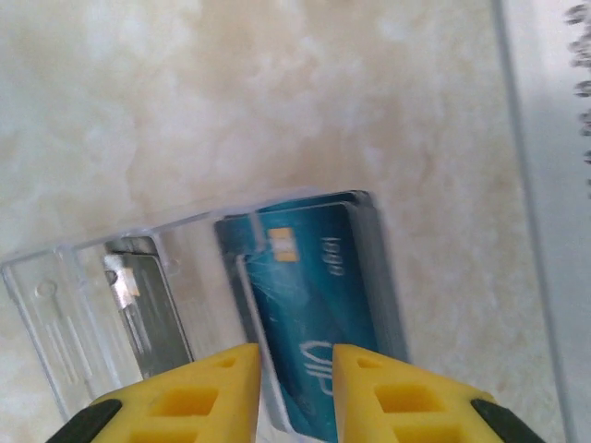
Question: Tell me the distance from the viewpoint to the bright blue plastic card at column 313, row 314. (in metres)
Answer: 0.114 metres.

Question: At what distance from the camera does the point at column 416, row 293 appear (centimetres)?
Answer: 27.5 centimetres.

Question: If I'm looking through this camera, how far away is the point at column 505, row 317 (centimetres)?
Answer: 33.3 centimetres.

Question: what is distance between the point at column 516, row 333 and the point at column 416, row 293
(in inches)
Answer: 5.8 inches.

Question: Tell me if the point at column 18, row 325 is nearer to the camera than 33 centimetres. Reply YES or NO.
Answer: YES.

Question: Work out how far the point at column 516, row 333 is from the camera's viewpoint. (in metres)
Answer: 0.343 metres.

